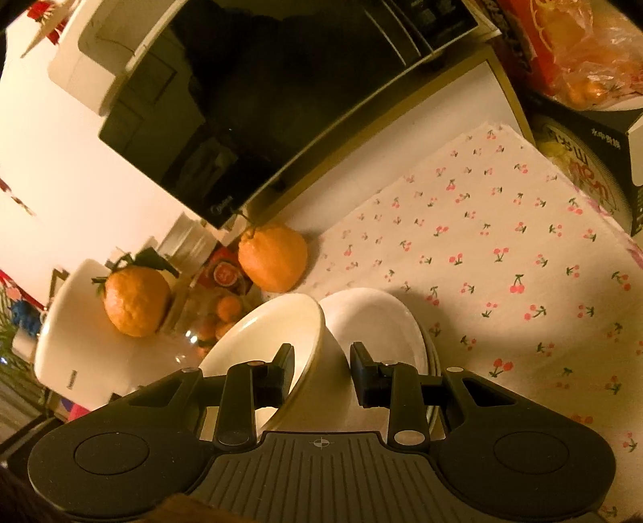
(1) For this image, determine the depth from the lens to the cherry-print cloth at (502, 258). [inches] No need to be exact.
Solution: About 8 in
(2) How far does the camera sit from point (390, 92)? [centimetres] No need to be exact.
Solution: About 32 cm
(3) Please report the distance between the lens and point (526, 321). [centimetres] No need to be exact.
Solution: About 17 cm
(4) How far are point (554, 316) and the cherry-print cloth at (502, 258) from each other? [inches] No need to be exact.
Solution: About 3 in
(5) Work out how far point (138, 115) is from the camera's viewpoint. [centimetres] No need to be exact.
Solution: About 27 cm
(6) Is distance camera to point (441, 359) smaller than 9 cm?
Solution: No
